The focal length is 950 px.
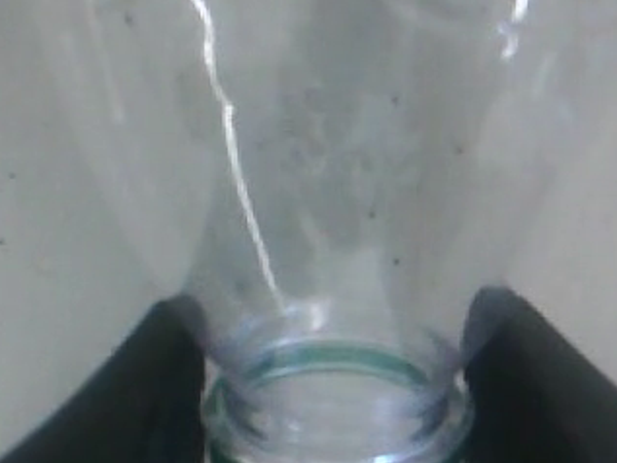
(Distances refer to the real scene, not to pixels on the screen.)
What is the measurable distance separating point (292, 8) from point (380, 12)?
12mm

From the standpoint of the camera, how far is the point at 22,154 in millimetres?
133

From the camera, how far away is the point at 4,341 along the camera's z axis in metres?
0.142

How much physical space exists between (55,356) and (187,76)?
0.152ft

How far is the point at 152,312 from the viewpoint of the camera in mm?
135

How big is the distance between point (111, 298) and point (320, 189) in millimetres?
34

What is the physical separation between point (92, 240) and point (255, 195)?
0.95 inches

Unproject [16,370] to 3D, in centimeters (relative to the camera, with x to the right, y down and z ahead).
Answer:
(-4.3, 2.0, 14.4)

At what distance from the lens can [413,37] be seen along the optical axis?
5.17 inches

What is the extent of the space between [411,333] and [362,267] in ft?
0.041

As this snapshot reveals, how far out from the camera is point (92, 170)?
0.135 metres

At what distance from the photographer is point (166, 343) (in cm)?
12.0

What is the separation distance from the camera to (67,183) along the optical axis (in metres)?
0.135

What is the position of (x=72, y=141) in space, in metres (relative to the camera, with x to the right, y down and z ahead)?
(-0.033, -0.013, 0.133)

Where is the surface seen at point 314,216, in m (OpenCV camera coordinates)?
(0.001, -0.002, 0.139)

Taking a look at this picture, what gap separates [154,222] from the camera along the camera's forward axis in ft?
0.453

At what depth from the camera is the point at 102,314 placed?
0.465 feet
